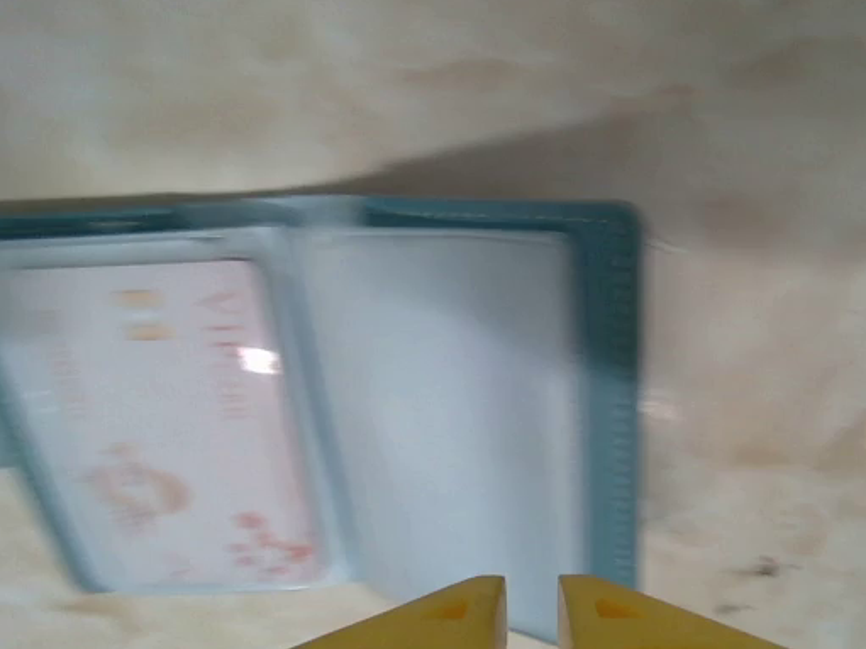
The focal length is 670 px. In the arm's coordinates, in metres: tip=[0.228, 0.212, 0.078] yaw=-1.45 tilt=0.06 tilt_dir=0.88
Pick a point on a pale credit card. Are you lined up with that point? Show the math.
Pale credit card: at (143, 368)
Spot straight below the gripper: (542, 403)
Error right in the picture ~ -0.090 m
Error up in the picture ~ 0.008 m
Picture right, in the arm's axes = (cos(yaw), sin(yaw)) = (cos(-1.45), sin(-1.45)) = (0.121, -0.993)
Picture up, in the arm's axes = (-sin(yaw), cos(yaw)) = (0.993, 0.121)
Move = error right * picture right + error up * picture up = -0.090 * (0.121, -0.993) + 0.008 * (0.993, 0.121) = (-0.003, 0.090) m
Target = tip + move = (0.228, 0.212) + (-0.003, 0.090) = (0.225, 0.302) m
Length of the move = sqrt((-0.003)**2 + 0.090**2) = 0.090 m
Lined up (within 0.02 m)? 0.090 >= 0.02, so no
